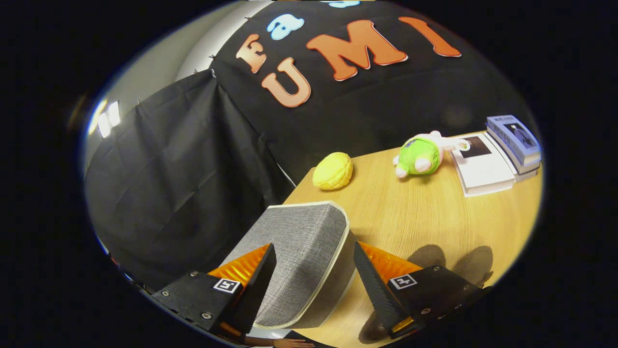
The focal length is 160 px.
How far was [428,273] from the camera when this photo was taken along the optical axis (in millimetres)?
61

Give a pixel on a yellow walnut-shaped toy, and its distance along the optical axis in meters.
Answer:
[333, 170], 0.564 meters

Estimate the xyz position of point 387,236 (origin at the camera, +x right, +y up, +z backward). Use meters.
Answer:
(0.168, -0.145, -0.312)

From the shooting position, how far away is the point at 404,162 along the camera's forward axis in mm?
387

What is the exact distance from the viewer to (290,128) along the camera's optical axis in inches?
35.90

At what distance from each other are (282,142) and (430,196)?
925mm

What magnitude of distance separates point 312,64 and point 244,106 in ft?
2.04

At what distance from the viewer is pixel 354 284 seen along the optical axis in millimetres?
244

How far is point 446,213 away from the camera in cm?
25.4

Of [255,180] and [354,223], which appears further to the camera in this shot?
[255,180]

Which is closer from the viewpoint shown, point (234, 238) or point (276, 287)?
point (276, 287)

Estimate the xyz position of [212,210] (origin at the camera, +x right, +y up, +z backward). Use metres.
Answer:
(-0.632, -0.212, -0.831)

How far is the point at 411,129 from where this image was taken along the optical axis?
1.879ft

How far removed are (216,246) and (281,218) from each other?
862mm

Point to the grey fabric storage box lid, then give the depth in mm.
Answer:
(304,251), 194 mm

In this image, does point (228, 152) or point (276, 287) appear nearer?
point (276, 287)

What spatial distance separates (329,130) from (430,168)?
58.4cm

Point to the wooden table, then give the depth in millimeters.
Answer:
(434, 227), 250 millimeters

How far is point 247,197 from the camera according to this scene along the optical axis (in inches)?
38.61

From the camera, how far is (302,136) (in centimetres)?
90.8
